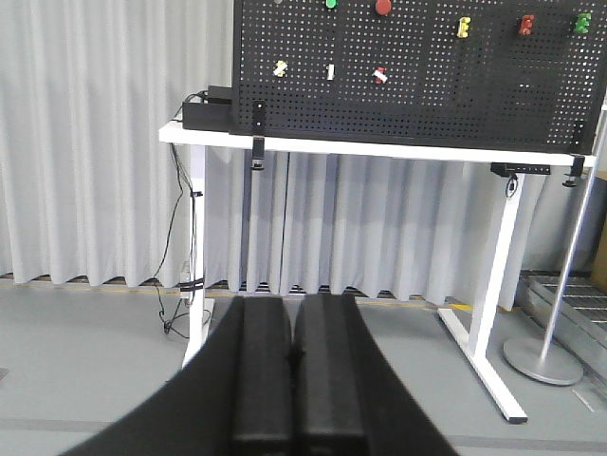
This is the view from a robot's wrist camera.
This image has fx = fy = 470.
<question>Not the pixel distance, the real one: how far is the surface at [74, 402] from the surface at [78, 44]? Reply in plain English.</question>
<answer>The distance from the surface at [74, 402] to the surface at [78, 44] is 1.27 meters.</answer>
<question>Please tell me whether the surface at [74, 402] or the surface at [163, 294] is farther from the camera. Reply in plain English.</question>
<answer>Out of the surface at [74, 402] and the surface at [163, 294], the one further from the camera is the surface at [163, 294].</answer>
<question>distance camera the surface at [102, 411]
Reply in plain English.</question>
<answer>Along the camera's viewing axis, the surface at [102, 411] is 1.39 meters out.</answer>
